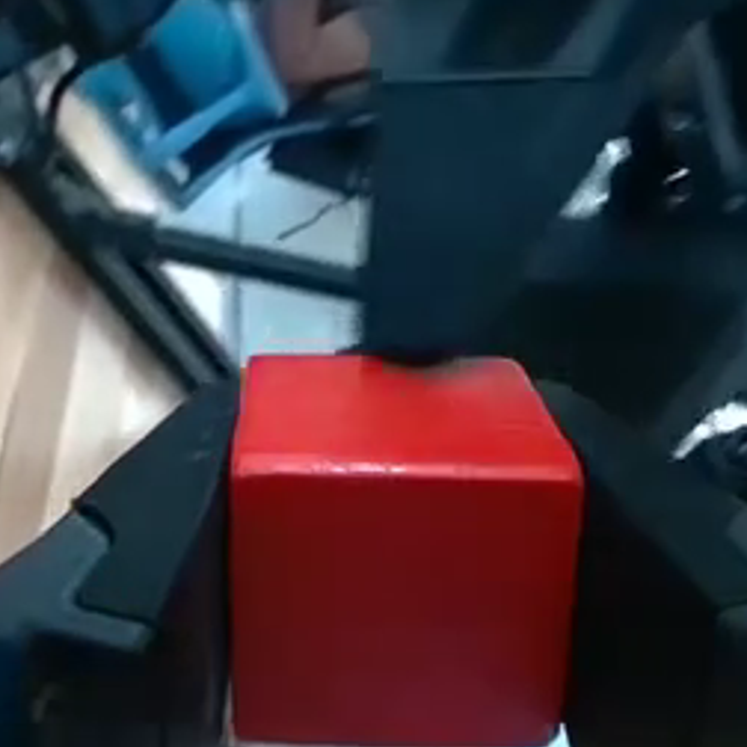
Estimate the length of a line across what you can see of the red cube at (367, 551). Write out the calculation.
True size ≈ 3.0 cm
Edges: (231, 547), (577, 559)
Size in the image = sqrt((577 - 231)^2 + (559 - 547)^2) = 346 px
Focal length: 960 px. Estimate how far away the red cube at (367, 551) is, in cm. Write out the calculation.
Depth = focal length * true size / size in the image = 960 * 3.0 / 346 = 8.3 cm
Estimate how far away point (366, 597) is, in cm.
8.4
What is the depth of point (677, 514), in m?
0.074
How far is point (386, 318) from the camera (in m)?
0.109
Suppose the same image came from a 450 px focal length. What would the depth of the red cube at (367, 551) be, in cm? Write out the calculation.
Depth = focal length * true size / size in the image = 450 * 3.0 / 346 = 3.9 cm
